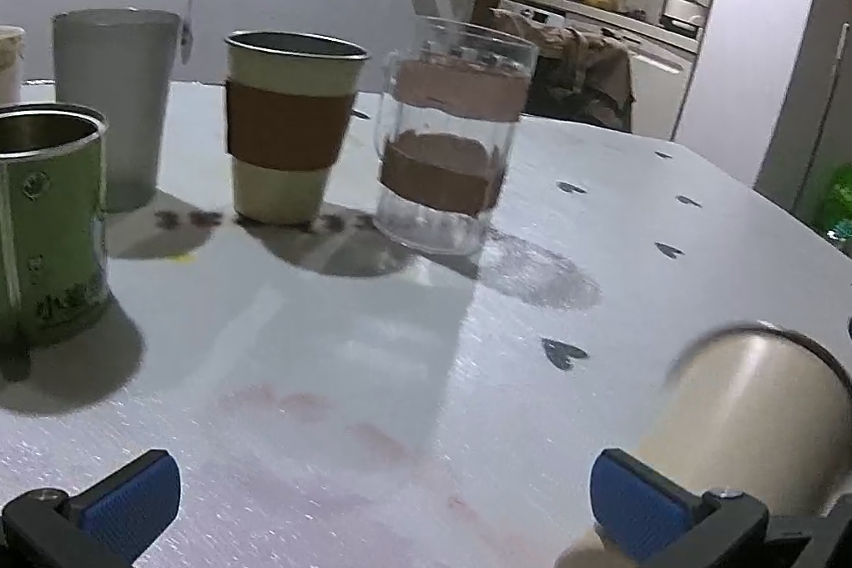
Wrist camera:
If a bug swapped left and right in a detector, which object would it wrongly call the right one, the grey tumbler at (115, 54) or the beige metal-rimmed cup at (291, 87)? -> the grey tumbler
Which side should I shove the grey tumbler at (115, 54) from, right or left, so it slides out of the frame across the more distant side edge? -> left
